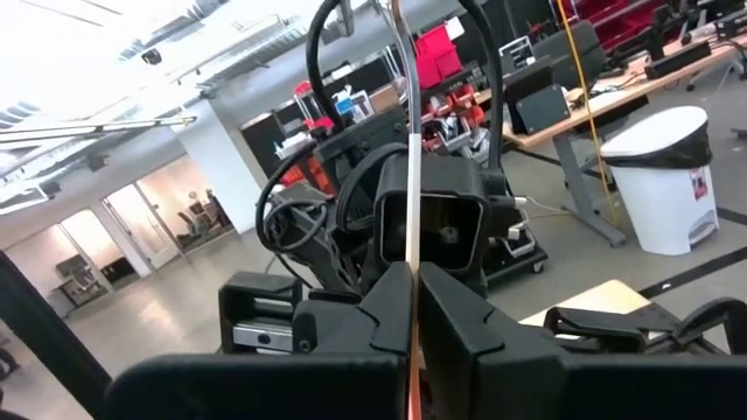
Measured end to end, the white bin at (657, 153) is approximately 0.64 m.
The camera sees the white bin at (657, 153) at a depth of 1.61 m.
